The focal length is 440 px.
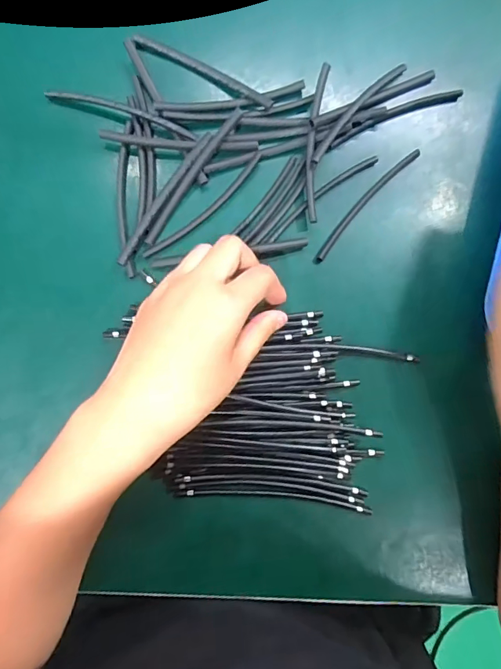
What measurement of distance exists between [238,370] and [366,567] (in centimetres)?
18.6

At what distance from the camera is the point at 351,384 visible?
0.33m

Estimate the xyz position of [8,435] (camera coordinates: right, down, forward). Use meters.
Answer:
(-0.167, 0.070, 0.304)

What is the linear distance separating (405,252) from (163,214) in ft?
0.62

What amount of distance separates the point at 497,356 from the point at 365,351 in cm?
8.8

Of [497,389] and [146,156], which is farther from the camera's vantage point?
[146,156]

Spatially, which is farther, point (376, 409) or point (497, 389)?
point (376, 409)

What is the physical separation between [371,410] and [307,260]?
0.406 ft

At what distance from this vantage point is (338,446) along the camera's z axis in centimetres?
31.9

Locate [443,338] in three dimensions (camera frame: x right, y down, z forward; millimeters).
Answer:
(149, 3, 339)

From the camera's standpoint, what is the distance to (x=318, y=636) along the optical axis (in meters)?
0.27

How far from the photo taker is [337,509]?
32.8 centimetres

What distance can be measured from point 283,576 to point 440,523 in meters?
0.12

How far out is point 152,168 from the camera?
327 millimetres

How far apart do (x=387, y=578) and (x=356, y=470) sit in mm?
85

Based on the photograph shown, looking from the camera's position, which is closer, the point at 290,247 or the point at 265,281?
the point at 265,281

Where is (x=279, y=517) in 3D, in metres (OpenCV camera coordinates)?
(0.021, 0.135, 0.327)

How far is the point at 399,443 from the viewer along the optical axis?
0.33 metres

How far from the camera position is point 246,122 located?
1.101 ft

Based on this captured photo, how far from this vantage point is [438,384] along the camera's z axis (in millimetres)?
339

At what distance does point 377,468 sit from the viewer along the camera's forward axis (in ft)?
1.08
